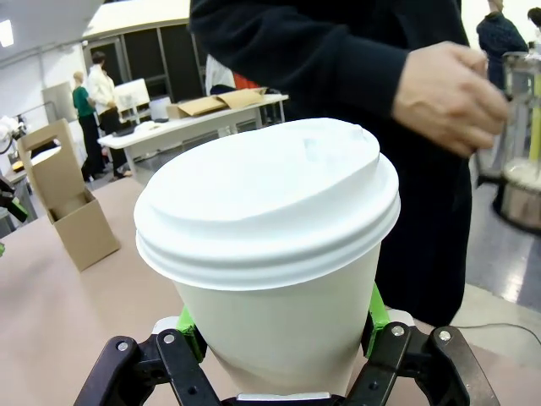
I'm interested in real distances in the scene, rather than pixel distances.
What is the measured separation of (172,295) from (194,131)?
1416mm

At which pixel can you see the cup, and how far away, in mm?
[280, 253], 64 mm

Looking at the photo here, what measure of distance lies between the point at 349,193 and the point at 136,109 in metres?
5.073

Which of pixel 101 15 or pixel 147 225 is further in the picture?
pixel 101 15

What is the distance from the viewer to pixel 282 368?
9.4cm

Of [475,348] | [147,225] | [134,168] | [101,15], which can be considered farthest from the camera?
[101,15]

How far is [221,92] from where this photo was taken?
10.992 ft

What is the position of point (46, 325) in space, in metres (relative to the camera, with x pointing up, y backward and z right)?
(-0.150, -0.308, -0.293)

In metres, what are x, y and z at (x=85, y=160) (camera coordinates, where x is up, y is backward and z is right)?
(0.740, -3.947, -2.727)

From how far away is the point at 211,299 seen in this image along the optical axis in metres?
0.078

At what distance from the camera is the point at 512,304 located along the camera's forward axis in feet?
3.772

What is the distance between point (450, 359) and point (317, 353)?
0.043 meters

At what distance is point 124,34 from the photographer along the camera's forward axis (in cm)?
474.4

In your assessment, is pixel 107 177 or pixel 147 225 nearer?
pixel 147 225

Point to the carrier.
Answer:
(69, 206)

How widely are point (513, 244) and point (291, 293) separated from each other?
2.141m

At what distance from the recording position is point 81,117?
360.0 cm

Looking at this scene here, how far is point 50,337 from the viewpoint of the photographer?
28.7 centimetres

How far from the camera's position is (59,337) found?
0.948 ft
